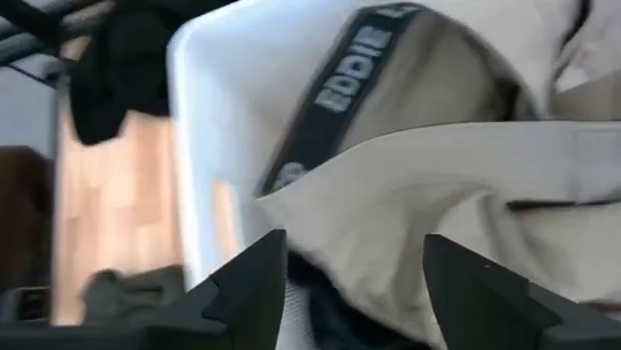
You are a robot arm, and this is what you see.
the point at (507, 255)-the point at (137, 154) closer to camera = The point at (507, 255).
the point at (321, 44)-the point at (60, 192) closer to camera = The point at (321, 44).
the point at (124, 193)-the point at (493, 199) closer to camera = The point at (493, 199).
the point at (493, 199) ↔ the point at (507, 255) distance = 3 centimeters.
